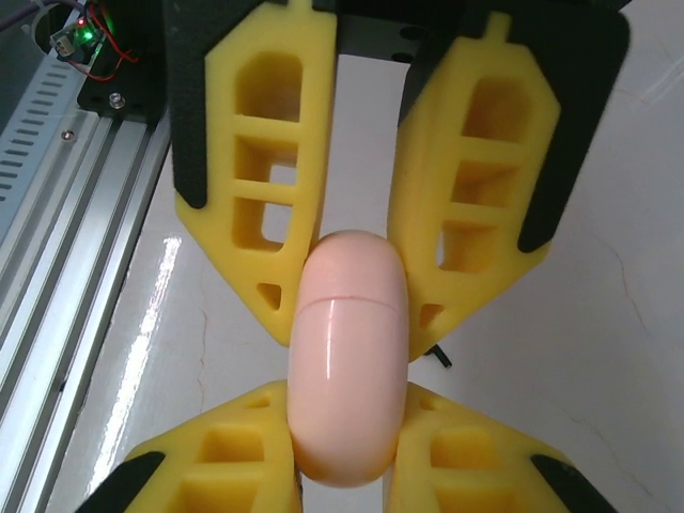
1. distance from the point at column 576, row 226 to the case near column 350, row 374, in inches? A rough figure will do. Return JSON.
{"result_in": 15}
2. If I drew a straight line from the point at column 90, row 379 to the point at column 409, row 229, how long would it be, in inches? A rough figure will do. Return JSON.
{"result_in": 11}
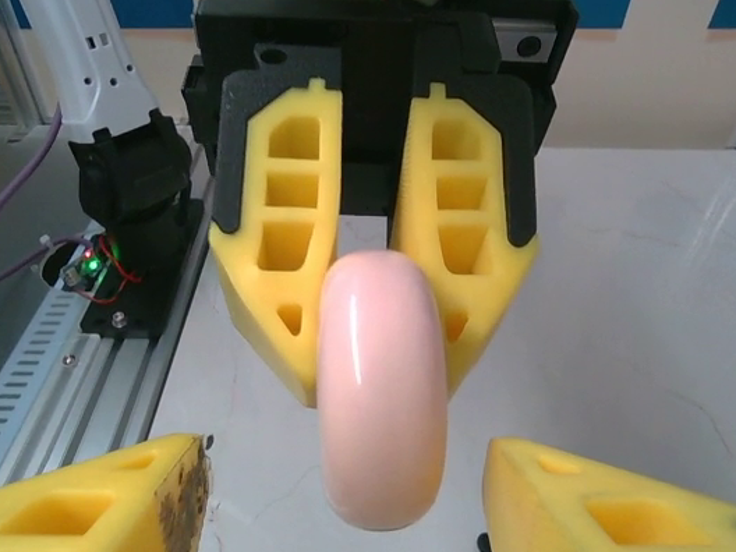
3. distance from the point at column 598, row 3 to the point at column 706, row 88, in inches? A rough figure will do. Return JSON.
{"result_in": 8}
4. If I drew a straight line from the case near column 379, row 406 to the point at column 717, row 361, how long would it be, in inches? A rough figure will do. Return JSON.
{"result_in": 19}
